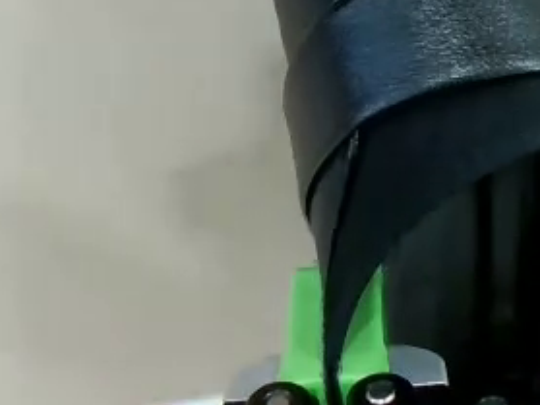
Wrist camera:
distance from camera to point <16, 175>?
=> 27.2 cm, roughly.
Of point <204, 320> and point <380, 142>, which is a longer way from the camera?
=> Point <204, 320>, I'd say.
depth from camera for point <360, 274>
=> 11.3 cm, roughly.
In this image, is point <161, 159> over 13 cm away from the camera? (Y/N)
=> Y
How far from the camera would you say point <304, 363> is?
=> About 12.3 cm.
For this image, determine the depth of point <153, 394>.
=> Its depth is about 30.8 cm.
